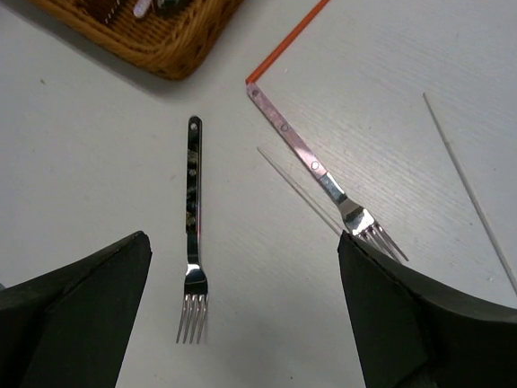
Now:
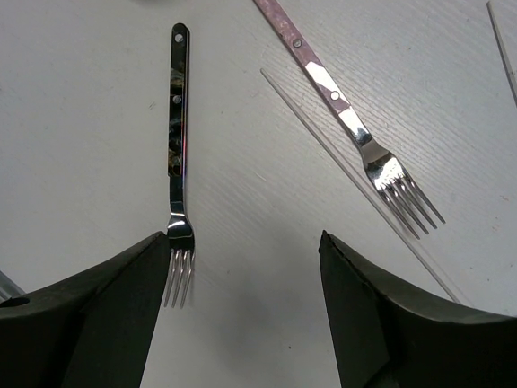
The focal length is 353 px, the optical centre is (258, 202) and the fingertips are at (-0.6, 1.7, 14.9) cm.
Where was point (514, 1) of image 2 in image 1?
[443, 92]
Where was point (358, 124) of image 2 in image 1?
[335, 186]
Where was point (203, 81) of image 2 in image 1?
[212, 158]
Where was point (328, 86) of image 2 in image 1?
[309, 158]
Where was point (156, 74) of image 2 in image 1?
[176, 153]
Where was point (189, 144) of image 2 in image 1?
[202, 207]
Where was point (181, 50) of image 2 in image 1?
[195, 136]
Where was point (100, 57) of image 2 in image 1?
[132, 142]
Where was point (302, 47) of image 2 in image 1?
[288, 130]
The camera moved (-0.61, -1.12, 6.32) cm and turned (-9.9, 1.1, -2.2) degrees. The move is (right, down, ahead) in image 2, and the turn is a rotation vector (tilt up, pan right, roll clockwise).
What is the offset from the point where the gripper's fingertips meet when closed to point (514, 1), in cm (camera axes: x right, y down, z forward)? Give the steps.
Match in image 1: (443, 92)
Lens distortion: small
With the camera's turn undone = (443, 92) rotated by (9.9, -1.1, 2.2) degrees = (453, 30)
Shift in x = 453 − 514 = -61 px
Pixels from centre = 453 − 258 = 195 px
Depth = (focal length × move right − pixels from centre × move ahead) / shift = (353 × (-0.61) − 195 × 6.32) / (-61) = (-215.33 − 1232.4) / (-61) = -1447.73 / (-61) = 23.7 cm
Right of the camera ≈ 17.4 cm
Down from the camera ≈ -13.7 cm
Offset = (right, down, depth) − fingertips = (17.4, -13.7, 23.7) − (-0.6, 1.7, 14.9) = (18.0, -15.4, 8.8) cm
Would the fingertips close on that exact spot? no
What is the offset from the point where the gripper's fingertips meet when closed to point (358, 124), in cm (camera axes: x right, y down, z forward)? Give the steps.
Match in image 1: (335, 186)
Lens distortion: small
With the camera's turn undone = (335, 186) rotated by (9.9, -1.1, 2.2) degrees = (331, 127)
Shift in x = 331 − 358 = -27 px
Pixels from centre = 331 − 258 = 73 px
Depth = (focal length × move right − pixels from centre × move ahead) / shift = (353 × (-0.61) − 73 × 6.32) / (-27) = (-215.33 − 461.36) / (-27) = -676.69 / (-27) = 25.1 cm
Right of the camera = (x − centre x) × depth / focal length = (358 − 258) × 25.1 / 353 = 7.1 cm
Down from the camera = (y − centre y) × depth / focal length = (124 − 202) × 25.1 / 353 = -5.5 cm
Offset = (right, down, depth) − fingertips = (7.1, -5.5, 25.1) − (-0.6, 1.7, 14.9) = (7.7, -7.2, 10.2) cm
Would the fingertips close on that exact spot? no
